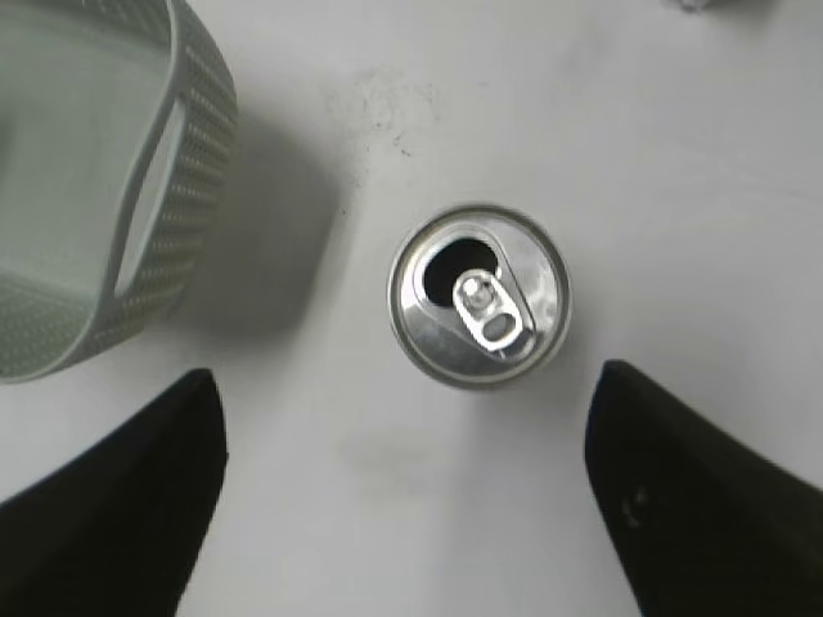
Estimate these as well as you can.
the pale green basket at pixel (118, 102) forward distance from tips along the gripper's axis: 209 millimeters.
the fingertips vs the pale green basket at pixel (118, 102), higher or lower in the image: Lower.
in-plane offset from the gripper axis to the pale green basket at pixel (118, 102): Left 131 millimeters, then up 28 millimeters.
